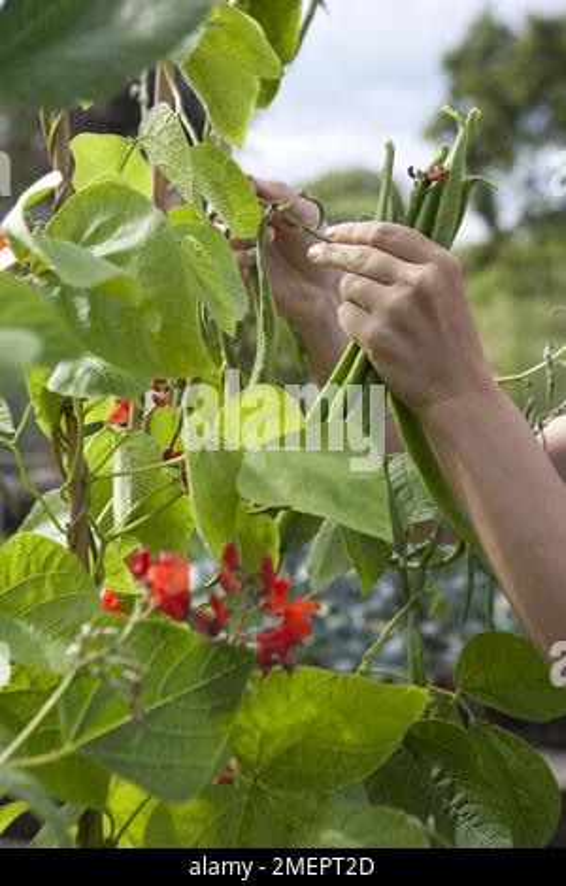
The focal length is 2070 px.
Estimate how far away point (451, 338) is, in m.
1.500
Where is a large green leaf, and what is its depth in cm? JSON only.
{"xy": [321, 728], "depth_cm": 122.1}
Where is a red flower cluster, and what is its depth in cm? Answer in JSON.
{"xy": [217, 611], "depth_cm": 115.6}
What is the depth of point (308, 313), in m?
1.868
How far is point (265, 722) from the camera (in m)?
1.226
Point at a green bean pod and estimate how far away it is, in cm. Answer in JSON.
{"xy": [263, 313], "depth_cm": 157.0}
